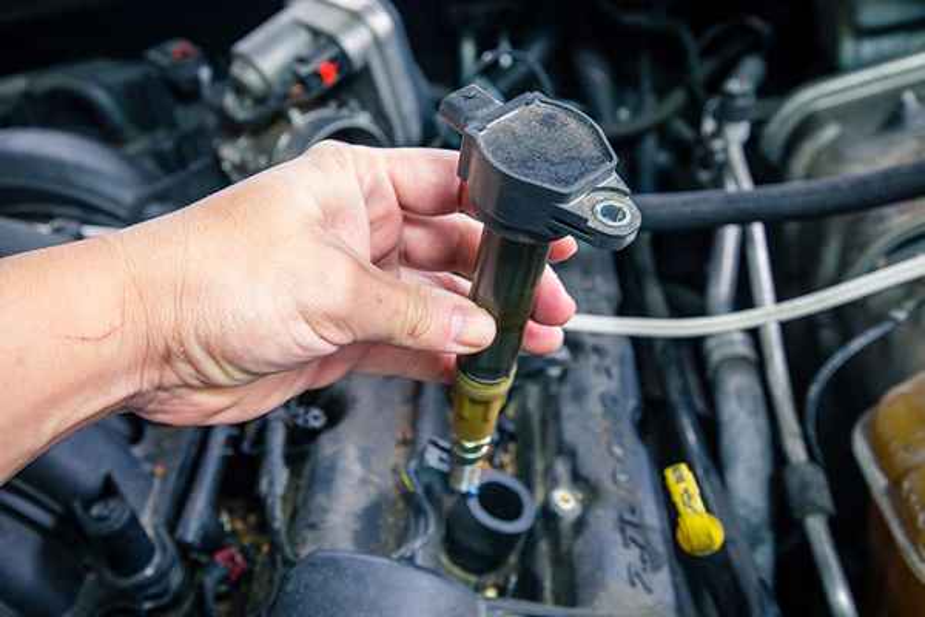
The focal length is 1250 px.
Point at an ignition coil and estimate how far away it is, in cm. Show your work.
Pixel: (520, 218)
Endpoints: (467, 489), (551, 101)
Size in pixels = √((551 - 467)² + (489 - 101)²) = 397 px
Real size ≈ 15.5 cm
Distance = focal length × real size / size in pixels = 1250 × 15.5 / 397 = 48.8 cm
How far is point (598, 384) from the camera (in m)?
0.697
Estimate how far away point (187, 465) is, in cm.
66.4
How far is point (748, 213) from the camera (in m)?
0.661
